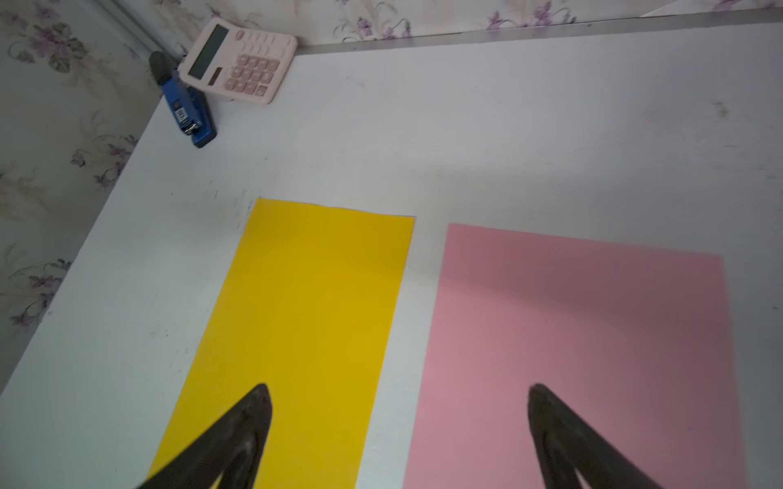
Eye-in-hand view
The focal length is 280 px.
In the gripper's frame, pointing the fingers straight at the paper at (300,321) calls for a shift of 9.8 cm left and 10.6 cm down.
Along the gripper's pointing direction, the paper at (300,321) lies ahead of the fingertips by 15.5 cm.
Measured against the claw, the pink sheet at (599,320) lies right.
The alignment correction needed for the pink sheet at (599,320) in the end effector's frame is 16.3 cm right and 6.2 cm down.
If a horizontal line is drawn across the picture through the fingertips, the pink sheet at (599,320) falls above it.
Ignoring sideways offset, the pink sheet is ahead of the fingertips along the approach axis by 11.0 cm.
